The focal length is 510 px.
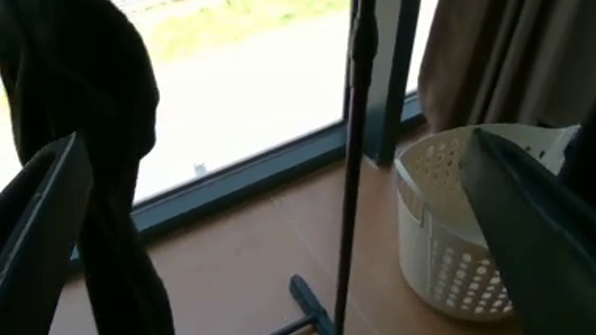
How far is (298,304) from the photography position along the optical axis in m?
1.354

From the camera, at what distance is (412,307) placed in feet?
4.405

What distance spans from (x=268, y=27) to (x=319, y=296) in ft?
2.554

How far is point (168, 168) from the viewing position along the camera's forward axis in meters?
1.586

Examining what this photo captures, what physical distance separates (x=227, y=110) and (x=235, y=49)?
0.664ft

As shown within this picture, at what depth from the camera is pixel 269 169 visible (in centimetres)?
168.2

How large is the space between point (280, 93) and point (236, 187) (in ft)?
1.100

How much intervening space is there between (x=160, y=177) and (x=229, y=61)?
16.80 inches

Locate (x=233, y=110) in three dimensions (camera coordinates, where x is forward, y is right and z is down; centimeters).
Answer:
(160.4, -20.6, -18.1)

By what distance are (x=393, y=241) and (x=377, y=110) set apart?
43.7cm

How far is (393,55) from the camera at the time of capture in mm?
1552

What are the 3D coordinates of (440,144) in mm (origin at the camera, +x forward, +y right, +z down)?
(1346, 357, -58)

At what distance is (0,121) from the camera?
3.708 ft

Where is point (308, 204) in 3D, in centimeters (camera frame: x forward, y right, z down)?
(163.9, 3.0, 11.6)

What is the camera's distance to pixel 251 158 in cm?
172.4

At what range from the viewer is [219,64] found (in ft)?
4.868

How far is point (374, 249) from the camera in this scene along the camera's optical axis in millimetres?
1493

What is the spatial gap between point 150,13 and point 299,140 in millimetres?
702
